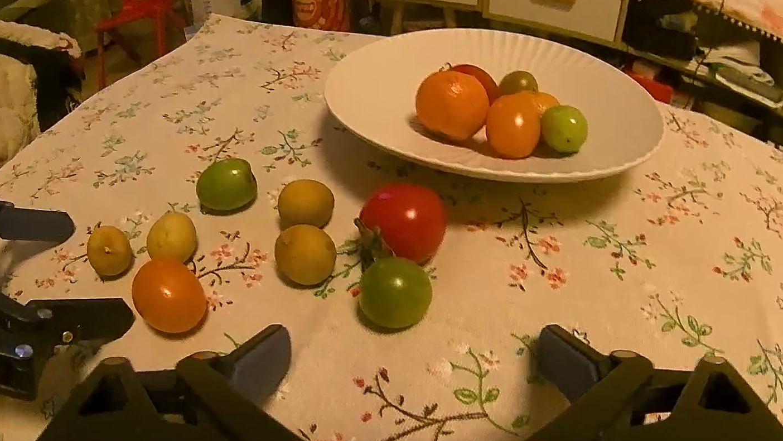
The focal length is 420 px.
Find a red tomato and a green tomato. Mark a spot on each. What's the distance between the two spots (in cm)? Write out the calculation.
Red tomato: at (405, 221), depth: about 16.6 cm
Green tomato: at (394, 291), depth: about 14.8 cm
Offset in the image plane: about 2.6 cm
Depth offset = 16.6 - 14.8 = 1.8 cm
Total distance = sqrt(offset in the image plane^2 + depth offset^2) = sqrt(2.6^2 + 1.8^2) = 3.2 cm
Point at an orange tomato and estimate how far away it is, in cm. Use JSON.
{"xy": [169, 295], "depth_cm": 14.4}
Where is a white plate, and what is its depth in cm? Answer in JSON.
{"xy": [371, 108], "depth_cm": 24.4}
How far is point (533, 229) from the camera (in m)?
0.198
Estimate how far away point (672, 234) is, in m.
0.198
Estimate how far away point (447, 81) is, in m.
0.222
